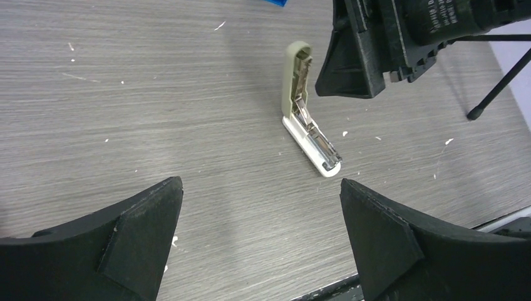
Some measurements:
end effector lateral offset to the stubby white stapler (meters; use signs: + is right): 0.05
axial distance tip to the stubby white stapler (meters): 0.18
